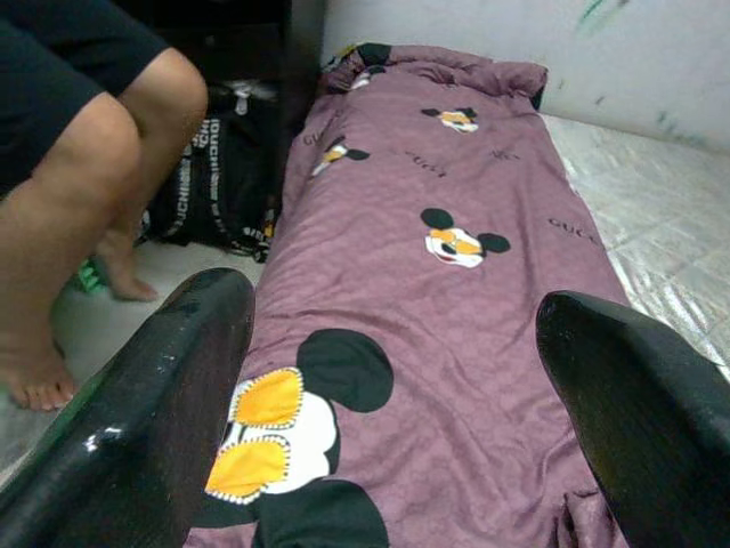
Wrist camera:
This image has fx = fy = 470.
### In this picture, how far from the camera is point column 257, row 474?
36.0 cm

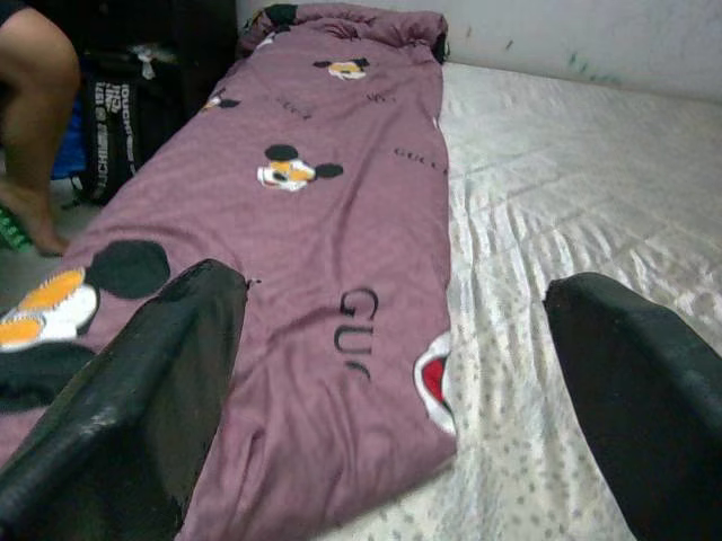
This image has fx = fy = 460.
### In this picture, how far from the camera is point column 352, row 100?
93.1 cm

